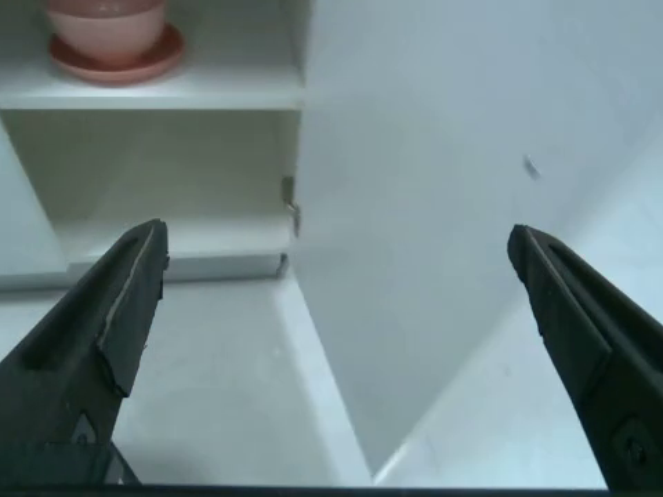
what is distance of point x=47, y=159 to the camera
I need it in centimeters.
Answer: 83.5 centimeters
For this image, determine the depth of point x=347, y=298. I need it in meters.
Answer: 0.558 meters
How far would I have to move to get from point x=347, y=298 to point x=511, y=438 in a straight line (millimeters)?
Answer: 409 millimeters
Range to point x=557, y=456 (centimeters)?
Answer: 73.4 centimeters
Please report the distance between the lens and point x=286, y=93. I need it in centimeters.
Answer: 57.4 centimeters
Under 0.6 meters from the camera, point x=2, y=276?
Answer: no
